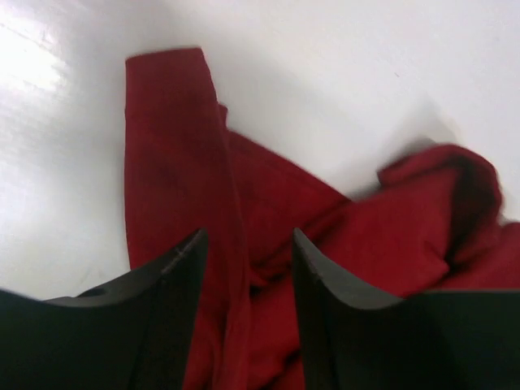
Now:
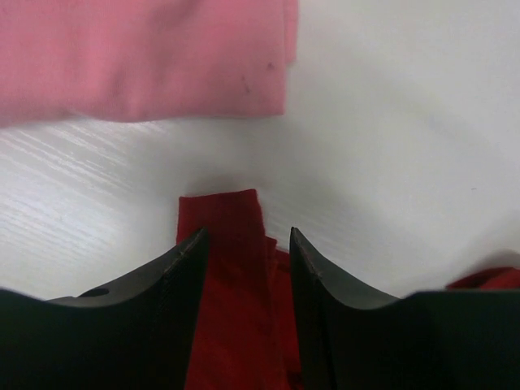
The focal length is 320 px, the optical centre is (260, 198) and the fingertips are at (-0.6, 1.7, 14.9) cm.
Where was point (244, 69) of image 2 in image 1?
out of view
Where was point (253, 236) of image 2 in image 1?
[202, 97]
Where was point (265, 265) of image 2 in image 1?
[221, 136]
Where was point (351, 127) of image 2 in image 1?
out of view
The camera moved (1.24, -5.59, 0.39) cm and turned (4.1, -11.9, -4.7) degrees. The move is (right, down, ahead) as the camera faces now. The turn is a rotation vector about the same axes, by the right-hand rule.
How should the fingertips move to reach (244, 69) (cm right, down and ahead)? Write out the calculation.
In image 1: out of view, so can't triangulate
Depth ≈ 13.1 cm
Right of the camera = (x − centre x) × depth ÷ focal length = (244 − 260) × 13.1 ÷ 320 = -0.7 cm
Down from the camera = (y − centre y) × depth ÷ focal length = (69 − 198) × 13.1 ÷ 320 = -5.3 cm
From the fingertips = (right, down, depth) − fingertips = (-0.7, -5.3, 13.1) − (-0.6, 1.7, 14.9) = (-0.1, -7.0, -1.8) cm
Between the fingers? no
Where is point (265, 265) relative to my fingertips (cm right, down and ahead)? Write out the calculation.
In image 1: (221, 136)
Lens distortion: small
Corrected for the turn = (221, 136) rotated by (-4.1, 11.9, 4.7) degrees = (292, 159)
Parallax in y = 159 − 265 = -106 px
Pixels from centre = 159 − 198 = -39 px
Depth = (focal length × move down − pixels from centre × move ahead) ÷ parallax = (320 × (-5.59) − (-39) × 0.39) ÷ (-106) = (-1788.8 − (-15.21)) ÷ (-106) = -1773.59 ÷ (-106) = 16.7 cm
Right of the camera = (x − centre x) × depth ÷ focal length = (265 − 260) × 16.7 ÷ 320 = 0.3 cm
Down from the camera = (y − centre y) × depth ÷ focal length = (265 − 198) × 16.7 ÷ 320 = 3.5 cm
From the fingertips = (right, down, depth) − fingertips = (0.3, 3.5, 16.7) − (-0.6, 1.7, 14.9) = (0.9, 1.8, 1.8) cm
Between the fingers? no
